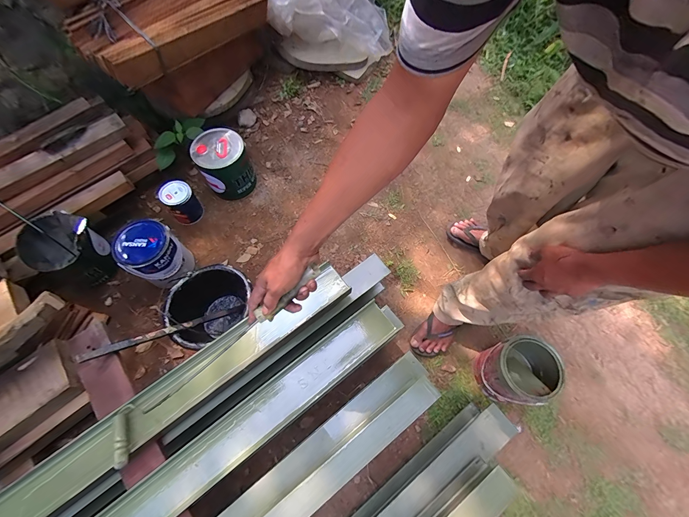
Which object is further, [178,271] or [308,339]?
[178,271]

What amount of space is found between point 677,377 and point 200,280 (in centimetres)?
155.6

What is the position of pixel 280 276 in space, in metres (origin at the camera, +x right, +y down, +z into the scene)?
(-0.098, 0.027, 0.464)

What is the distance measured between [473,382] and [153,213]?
51.18 inches

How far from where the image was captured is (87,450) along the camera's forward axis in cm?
65.2

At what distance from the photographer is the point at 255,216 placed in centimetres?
119.6

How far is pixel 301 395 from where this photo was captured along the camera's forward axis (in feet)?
2.269

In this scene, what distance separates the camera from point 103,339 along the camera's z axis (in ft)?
2.534

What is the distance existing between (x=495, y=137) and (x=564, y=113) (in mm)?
1045

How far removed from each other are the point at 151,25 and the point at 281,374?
111.8cm

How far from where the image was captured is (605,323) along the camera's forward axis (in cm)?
103.2

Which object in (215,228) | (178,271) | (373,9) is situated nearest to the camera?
(178,271)

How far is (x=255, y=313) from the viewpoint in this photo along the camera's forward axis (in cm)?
51.6

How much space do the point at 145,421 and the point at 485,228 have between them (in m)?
1.176

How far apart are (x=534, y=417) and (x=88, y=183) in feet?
5.375

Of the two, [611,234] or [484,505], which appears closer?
[611,234]

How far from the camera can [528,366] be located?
90.9cm

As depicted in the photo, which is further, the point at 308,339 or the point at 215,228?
the point at 215,228

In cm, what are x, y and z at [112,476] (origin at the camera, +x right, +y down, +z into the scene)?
(-51.6, 48.5, 67.4)

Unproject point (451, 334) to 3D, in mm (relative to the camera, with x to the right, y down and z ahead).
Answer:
(348, 246, 978)

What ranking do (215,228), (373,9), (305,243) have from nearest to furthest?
(305,243)
(215,228)
(373,9)

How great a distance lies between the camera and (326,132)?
1.392m

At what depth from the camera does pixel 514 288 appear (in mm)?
681
